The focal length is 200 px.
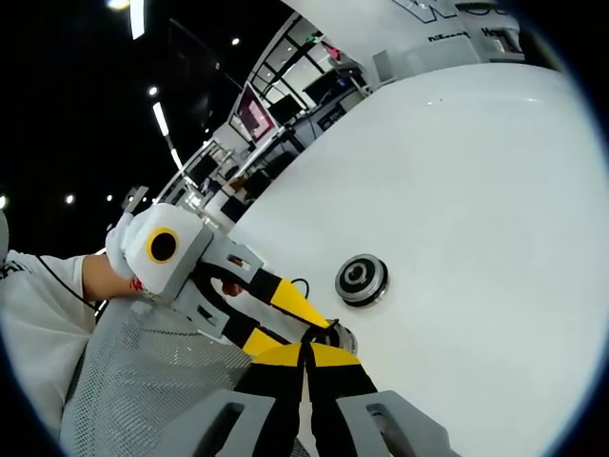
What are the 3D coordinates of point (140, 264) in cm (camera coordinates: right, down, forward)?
(-12.7, 1.5, 11.5)

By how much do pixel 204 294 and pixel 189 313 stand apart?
22 millimetres

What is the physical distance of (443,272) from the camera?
0.121 meters

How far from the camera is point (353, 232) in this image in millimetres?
217

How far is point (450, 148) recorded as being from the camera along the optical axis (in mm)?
190

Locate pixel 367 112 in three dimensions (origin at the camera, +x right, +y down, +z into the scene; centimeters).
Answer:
(20.2, -43.3, 53.6)

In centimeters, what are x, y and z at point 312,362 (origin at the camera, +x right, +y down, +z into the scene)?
(0.3, 5.4, 8.1)

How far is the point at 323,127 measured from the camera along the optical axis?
186.8cm

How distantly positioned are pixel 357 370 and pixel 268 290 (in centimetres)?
9.1

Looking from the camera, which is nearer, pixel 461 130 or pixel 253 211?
pixel 461 130

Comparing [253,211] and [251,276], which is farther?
[253,211]

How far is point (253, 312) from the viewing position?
0.242m

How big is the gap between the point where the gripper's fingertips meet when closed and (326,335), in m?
0.013

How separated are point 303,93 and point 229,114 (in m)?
2.293

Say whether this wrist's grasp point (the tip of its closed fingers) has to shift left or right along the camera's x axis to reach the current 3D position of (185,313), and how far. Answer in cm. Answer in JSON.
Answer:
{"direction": "left", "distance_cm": 10.8}

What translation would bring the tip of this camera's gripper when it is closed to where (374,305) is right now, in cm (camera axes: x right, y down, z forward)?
(4.9, -1.5, 2.0)

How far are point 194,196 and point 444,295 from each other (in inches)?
209.94

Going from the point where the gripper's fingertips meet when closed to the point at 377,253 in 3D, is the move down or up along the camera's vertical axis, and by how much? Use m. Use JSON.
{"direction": "up", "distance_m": 0.053}

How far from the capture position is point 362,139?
39.5 centimetres

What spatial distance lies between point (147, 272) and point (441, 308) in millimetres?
215

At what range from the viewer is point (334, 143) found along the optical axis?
503mm

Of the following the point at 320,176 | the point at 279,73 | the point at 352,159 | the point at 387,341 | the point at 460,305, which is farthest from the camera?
the point at 279,73

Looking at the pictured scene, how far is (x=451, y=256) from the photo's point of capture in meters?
0.123

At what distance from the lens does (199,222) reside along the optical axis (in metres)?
0.154

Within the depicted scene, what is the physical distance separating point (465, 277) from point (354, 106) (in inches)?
97.31

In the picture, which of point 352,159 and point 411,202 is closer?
point 411,202

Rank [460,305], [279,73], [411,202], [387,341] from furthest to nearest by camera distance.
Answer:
[279,73] > [411,202] > [387,341] > [460,305]
